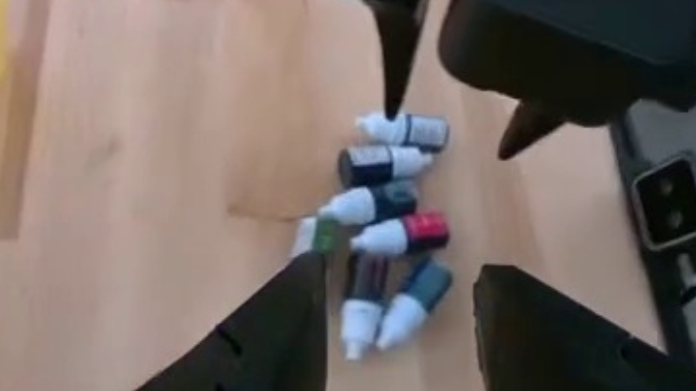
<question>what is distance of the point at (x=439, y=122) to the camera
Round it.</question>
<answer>33 cm</answer>
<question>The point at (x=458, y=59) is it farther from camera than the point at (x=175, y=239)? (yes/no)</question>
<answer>no</answer>
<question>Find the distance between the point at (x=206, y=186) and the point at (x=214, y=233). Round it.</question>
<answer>2 cm</answer>
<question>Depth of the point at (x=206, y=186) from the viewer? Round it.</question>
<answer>30 cm</answer>
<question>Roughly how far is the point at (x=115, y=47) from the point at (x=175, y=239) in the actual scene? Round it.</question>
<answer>10 cm</answer>
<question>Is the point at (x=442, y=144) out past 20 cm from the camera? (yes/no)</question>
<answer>yes</answer>
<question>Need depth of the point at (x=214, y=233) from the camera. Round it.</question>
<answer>29 cm</answer>
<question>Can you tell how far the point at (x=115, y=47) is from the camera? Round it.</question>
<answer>31 cm</answer>
